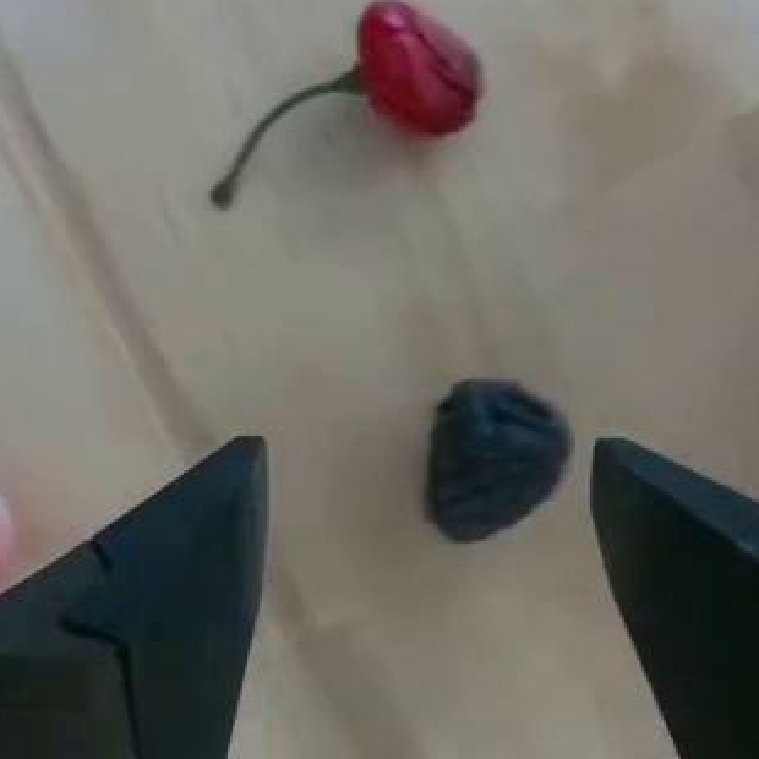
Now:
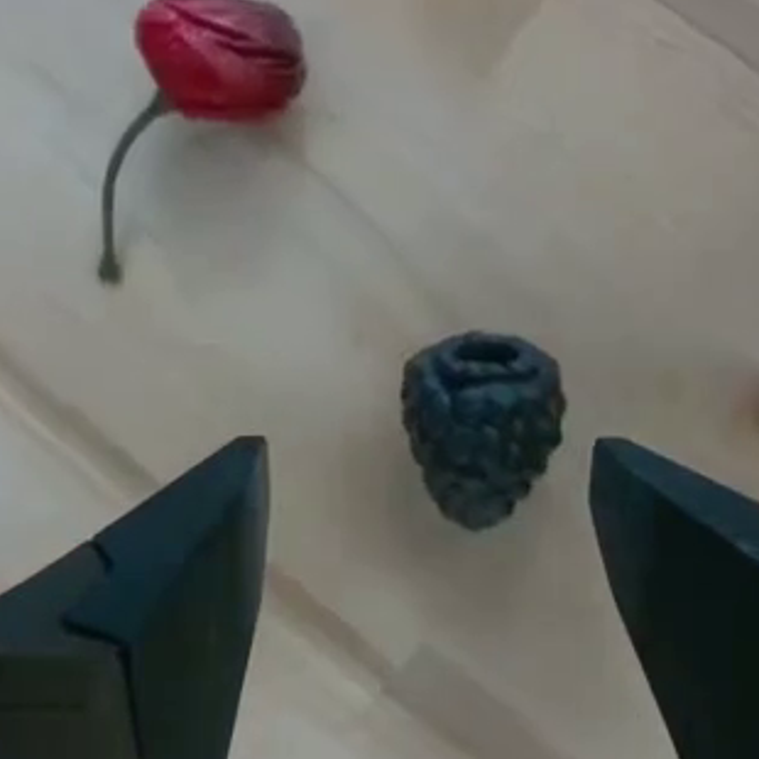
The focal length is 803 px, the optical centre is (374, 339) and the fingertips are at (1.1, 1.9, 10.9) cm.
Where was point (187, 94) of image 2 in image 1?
[383, 88]
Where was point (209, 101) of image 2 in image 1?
[397, 105]
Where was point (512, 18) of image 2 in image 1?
[644, 153]
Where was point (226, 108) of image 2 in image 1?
[406, 117]
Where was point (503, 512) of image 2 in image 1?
[482, 534]
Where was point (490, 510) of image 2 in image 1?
[478, 529]
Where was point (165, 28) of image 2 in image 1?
[392, 29]
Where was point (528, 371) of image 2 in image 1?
[556, 430]
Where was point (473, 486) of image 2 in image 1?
[475, 505]
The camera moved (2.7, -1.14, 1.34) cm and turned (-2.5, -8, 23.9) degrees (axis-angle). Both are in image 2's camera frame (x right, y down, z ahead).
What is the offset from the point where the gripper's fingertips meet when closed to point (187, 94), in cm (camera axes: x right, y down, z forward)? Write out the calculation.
In image 1: (383, 88)
Lens distortion: small
Without the rotation = (383, 88) rotated by (2.5, 8, -23.9) degrees = (382, 44)
Parallax in x = 382 - 187 = 195 px
Pixels from centre = 382 - 374 = 8 px
Depth = (focal length * move right - pixels from centre * move ahead) / parallax = (803 * 2.7 - 8 * 1.34) / 195 = (2168.1 - 10.72) / 195 = 2157.38 / 195 = 11.1 cm
Right of the camera = (x - centre x) * depth / focal length = (187 - 374) * 11.1 / 803 = -2.6 cm
Down from the camera = (y - centre y) * depth / focal length = (94 - 339) * 11.1 / 803 = -3.4 cm
Offset = (right, down, depth) - fingertips = (-2.6, -3.4, 11.1) - (1.1, 1.9, 10.9) = (-3.7, -5.3, 0.2) cm
Between the fingers? no
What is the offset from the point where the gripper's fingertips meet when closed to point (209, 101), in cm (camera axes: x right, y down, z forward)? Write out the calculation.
In image 1: (397, 105)
Lens distortion: small
Without the rotation = (397, 105) rotated by (2.5, 8, -23.9) degrees = (401, 54)
Parallax in x = 401 - 209 = 192 px
Pixels from centre = 401 - 374 = 27 px
Depth = (focal length * move right - pixels from centre * move ahead) / parallax = (803 * 2.7 - 27 * 1.34) / 192 = (2168.1 - 36.18) / 192 = 2131.92 / 192 = 11.1 cm
Right of the camera = (x - centre x) * depth / focal length = (209 - 374) * 11.1 / 803 = -2.3 cm
Down from the camera = (y - centre y) * depth / focal length = (101 - 339) * 11.1 / 803 = -3.3 cm
Offset = (right, down, depth) - fingertips = (-2.3, -3.3, 11.1) - (1.1, 1.9, 10.9) = (-3.4, -5.2, 0.2) cm
Between the fingers? no
